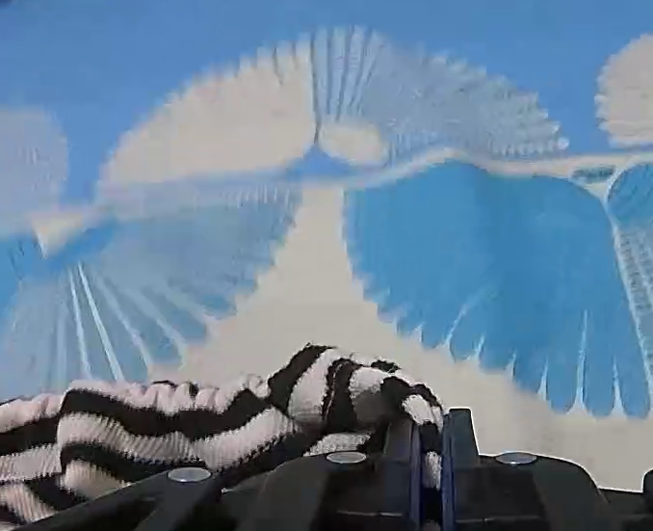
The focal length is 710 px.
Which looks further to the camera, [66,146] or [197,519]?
[66,146]

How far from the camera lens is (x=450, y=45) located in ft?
1.531

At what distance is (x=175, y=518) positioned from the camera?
0.266 ft

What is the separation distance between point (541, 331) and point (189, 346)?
0.486 feet

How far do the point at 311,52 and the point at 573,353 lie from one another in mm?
307

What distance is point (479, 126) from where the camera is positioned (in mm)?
390

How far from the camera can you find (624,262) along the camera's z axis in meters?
0.297

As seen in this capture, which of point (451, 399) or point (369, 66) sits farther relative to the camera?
point (369, 66)

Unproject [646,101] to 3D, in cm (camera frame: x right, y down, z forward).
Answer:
(18.4, -9.6, 38.4)

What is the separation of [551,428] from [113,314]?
0.203 meters

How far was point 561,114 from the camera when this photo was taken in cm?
38.8

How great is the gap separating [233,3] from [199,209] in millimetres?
284

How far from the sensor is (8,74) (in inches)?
22.67

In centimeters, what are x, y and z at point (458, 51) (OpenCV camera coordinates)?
(8.5, -14.2, 45.9)

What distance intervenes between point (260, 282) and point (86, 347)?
0.087 m

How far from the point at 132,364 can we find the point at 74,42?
1.302 feet

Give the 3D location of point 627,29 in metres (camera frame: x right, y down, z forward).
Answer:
(0.206, -0.166, 0.453)

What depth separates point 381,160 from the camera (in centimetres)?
38.2

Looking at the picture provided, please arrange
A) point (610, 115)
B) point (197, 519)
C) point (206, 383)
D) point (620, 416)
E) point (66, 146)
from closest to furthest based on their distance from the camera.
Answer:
point (197, 519), point (620, 416), point (206, 383), point (610, 115), point (66, 146)

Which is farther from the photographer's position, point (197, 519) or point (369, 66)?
point (369, 66)

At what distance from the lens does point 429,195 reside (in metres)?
0.354

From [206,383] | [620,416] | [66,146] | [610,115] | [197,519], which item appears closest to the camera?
[197,519]

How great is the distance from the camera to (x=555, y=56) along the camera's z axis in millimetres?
437
